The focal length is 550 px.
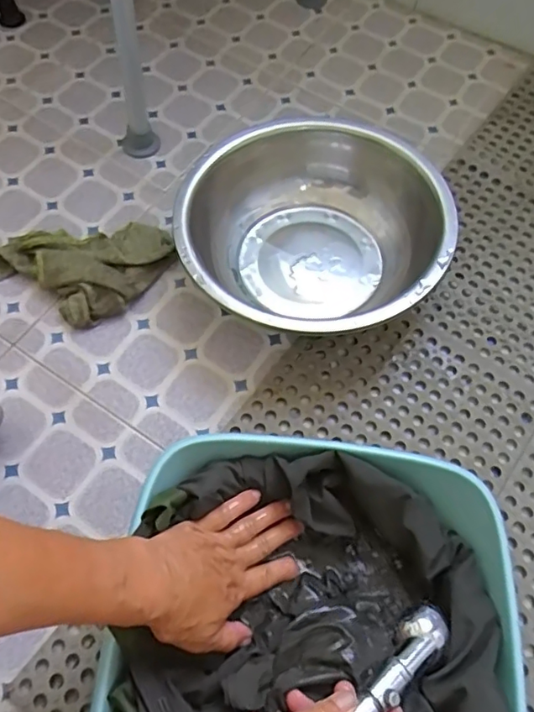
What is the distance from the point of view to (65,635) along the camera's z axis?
53.1 cm

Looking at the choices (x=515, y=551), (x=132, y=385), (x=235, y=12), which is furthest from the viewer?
(x=235, y=12)

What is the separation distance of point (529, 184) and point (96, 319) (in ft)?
2.18

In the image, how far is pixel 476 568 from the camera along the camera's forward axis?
0.47 meters

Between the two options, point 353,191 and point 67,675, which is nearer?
point 67,675

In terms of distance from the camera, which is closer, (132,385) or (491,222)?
(132,385)

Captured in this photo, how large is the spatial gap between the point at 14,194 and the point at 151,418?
0.41 metres

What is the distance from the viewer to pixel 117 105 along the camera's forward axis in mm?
889

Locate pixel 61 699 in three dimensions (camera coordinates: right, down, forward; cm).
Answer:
(-18.8, 31.6, 50.7)

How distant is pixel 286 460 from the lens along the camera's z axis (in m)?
0.50

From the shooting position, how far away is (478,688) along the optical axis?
0.41 metres

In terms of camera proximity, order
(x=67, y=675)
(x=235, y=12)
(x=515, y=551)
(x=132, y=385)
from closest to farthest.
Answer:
(x=67, y=675) → (x=515, y=551) → (x=132, y=385) → (x=235, y=12)

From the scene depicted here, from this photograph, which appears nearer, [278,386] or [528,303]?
[278,386]

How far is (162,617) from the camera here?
401mm

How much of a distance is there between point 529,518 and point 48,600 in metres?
0.50

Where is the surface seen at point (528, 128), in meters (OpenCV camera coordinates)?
(0.428, -0.373, 0.904)

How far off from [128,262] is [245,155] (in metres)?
0.21

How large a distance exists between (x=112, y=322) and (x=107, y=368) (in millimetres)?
63

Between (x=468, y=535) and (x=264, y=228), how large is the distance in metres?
0.48

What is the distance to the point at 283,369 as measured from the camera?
0.67m

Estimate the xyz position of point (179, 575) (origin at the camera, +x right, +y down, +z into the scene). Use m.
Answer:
(-0.067, 0.167, 0.419)

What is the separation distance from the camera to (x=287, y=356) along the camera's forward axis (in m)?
0.68

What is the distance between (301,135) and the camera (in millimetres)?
742
